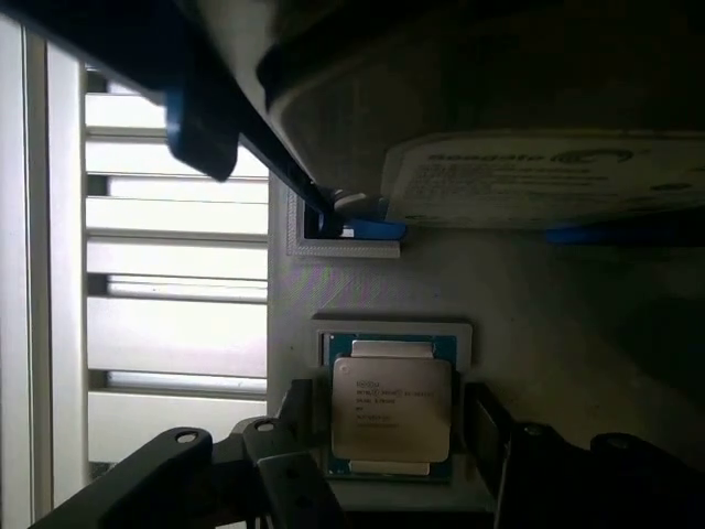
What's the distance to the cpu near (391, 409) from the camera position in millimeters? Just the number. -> 152
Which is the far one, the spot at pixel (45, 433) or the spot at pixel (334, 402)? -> spot at pixel (45, 433)
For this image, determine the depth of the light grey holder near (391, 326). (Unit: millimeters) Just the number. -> 154
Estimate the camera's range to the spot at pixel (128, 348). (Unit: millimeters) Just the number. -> 177
